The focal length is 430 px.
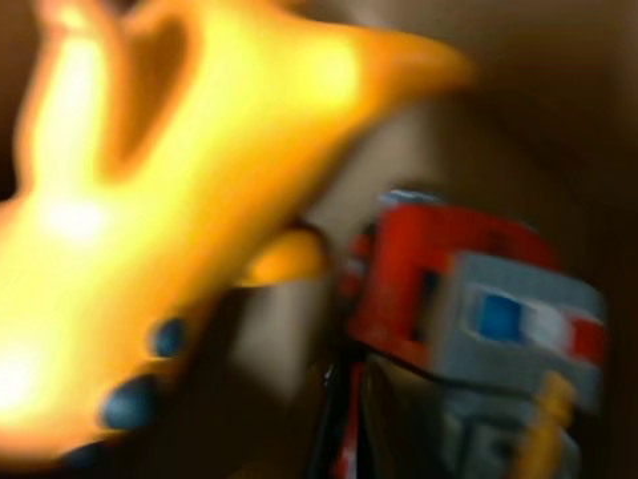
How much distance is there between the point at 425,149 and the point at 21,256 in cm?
12.5

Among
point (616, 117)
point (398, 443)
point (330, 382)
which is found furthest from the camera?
point (616, 117)

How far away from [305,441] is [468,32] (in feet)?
0.40

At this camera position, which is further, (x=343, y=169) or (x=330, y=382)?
(x=343, y=169)

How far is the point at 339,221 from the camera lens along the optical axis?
154mm

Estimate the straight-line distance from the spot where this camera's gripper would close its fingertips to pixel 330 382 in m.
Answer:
0.01

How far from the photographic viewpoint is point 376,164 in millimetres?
156

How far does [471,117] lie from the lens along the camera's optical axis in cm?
15.4

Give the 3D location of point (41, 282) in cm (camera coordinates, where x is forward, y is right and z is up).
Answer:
(9.4, -5.9, -0.9)

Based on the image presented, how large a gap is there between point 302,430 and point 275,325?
82 mm

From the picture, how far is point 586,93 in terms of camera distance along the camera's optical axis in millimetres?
117

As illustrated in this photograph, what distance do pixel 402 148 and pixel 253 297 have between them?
75mm

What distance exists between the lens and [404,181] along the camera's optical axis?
0.16 meters

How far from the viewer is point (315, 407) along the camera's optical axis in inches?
2.93

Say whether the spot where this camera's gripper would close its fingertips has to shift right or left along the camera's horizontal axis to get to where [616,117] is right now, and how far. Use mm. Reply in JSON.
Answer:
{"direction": "right", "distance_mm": 79}

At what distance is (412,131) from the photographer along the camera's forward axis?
156 millimetres

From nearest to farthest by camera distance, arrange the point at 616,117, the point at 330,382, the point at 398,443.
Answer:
1. the point at 398,443
2. the point at 330,382
3. the point at 616,117

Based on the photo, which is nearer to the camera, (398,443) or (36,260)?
(398,443)

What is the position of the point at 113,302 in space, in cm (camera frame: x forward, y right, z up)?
(9.5, -4.4, -1.4)

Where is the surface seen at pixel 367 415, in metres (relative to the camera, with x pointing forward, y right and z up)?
(0.072, 0.008, -0.030)

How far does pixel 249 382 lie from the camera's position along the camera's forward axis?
0.15 meters

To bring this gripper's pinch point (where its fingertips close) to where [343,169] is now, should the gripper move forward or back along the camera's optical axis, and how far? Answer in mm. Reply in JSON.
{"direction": "forward", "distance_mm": 60}

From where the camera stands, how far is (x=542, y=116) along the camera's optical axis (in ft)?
0.44

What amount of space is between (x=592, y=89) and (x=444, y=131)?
1.99 inches

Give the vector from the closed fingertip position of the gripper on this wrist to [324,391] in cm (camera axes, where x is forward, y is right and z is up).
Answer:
(-1.5, -0.4, 0.6)

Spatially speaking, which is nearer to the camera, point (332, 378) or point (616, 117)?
point (332, 378)

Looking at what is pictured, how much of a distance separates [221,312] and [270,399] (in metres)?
0.03
